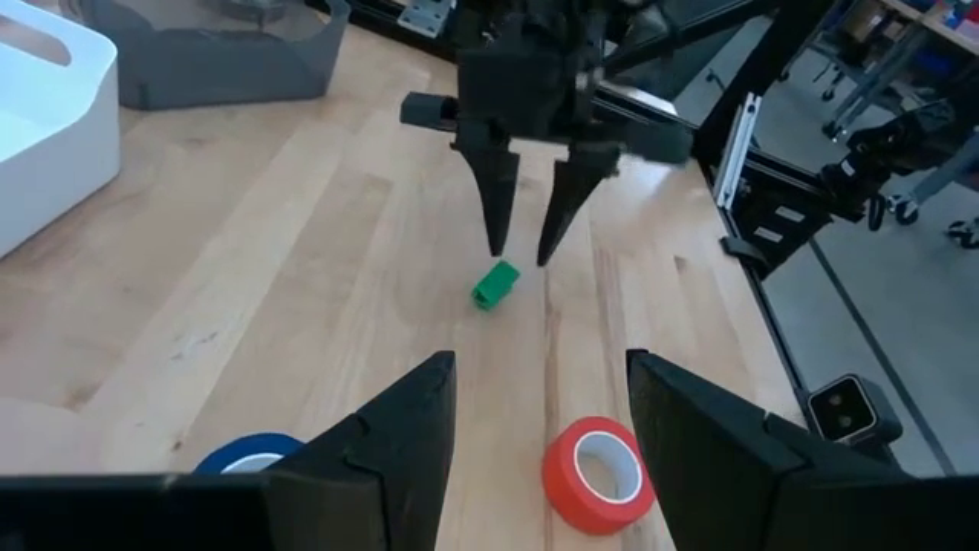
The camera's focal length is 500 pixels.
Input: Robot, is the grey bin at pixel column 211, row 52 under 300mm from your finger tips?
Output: No.
